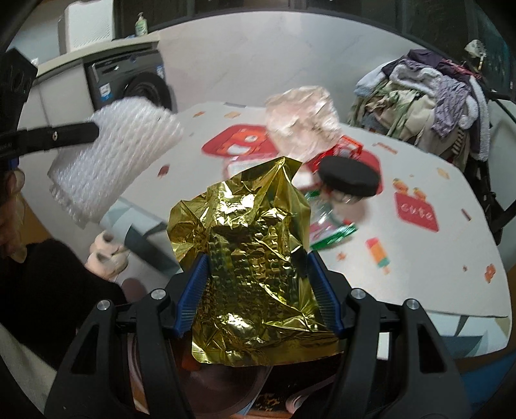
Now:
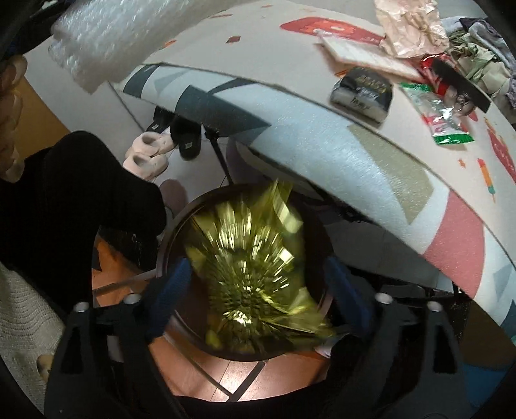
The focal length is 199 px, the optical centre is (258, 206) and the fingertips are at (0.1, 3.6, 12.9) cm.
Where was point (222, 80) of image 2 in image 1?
[152, 223]
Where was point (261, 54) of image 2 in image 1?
[179, 193]
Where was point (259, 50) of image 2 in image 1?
[178, 187]
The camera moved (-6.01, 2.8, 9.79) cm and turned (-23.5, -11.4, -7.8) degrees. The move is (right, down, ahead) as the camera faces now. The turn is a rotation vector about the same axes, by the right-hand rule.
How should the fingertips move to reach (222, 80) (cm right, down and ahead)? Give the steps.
Same point in image 1: (152, 223)
Lens distortion: too large to triangulate
Depth ≈ 17.7 cm
Right of the camera ≈ -3.8 cm
Down from the camera ≈ -13.4 cm
Offset = (right, down, depth) - fingertips = (-3.8, -13.4, 17.7) - (0.1, 3.6, 12.9) = (-3.9, -17.0, 4.8) cm
Between the fingers? no
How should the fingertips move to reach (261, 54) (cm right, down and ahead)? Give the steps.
Same point in image 1: (179, 193)
Lens distortion: too large to triangulate
Depth ≈ 19.2 cm
Right of the camera ≈ 0.4 cm
Down from the camera ≈ -18.7 cm
Offset = (right, down, depth) - fingertips = (0.4, -18.7, 19.2) - (0.1, 3.6, 12.9) = (0.3, -22.3, 6.3) cm
Between the fingers? no
